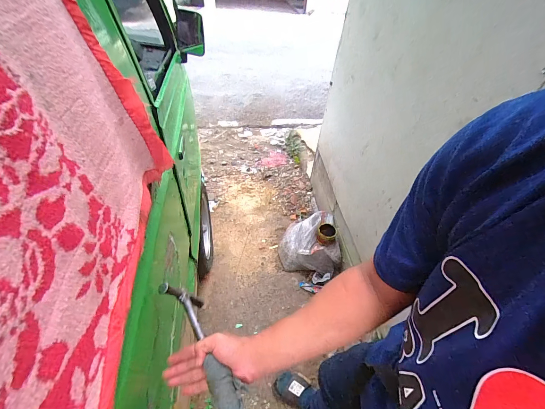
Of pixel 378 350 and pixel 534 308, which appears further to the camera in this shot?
pixel 378 350

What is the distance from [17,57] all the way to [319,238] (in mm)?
1295

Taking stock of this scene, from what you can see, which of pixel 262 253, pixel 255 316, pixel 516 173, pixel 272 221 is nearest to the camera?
pixel 516 173

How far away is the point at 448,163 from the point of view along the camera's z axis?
246 mm

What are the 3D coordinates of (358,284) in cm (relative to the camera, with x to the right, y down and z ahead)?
(13.2, 12.2, 40.7)

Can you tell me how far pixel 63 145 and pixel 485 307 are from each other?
17.01 inches

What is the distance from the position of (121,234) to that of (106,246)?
37 millimetres

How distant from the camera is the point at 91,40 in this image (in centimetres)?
39.8

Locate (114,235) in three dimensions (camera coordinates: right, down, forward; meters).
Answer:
(-0.211, 0.042, 0.366)

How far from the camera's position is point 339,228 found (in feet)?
4.836

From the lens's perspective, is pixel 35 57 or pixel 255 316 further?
pixel 255 316

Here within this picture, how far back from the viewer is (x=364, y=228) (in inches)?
43.74

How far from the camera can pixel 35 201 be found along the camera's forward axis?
0.812 ft

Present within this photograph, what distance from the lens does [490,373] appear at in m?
0.203

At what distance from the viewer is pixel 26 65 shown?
0.896 ft

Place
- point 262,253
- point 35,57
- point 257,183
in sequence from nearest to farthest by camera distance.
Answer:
1. point 35,57
2. point 262,253
3. point 257,183

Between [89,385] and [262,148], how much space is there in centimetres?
240.0

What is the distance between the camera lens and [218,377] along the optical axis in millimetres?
392

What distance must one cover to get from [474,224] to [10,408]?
1.231 feet

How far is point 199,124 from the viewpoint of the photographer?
2.691 metres

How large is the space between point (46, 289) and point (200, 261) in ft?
3.952

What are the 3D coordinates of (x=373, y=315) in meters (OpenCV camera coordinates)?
(0.150, 0.164, 0.391)

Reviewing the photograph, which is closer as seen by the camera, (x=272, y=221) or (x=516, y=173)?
(x=516, y=173)
